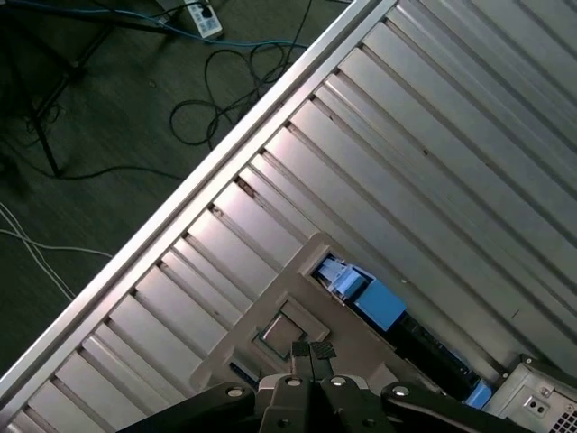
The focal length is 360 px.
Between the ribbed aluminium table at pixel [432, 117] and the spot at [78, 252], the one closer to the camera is the ribbed aluminium table at pixel [432, 117].
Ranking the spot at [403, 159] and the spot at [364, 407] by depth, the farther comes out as the spot at [403, 159].
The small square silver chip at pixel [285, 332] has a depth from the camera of 35.9 cm.
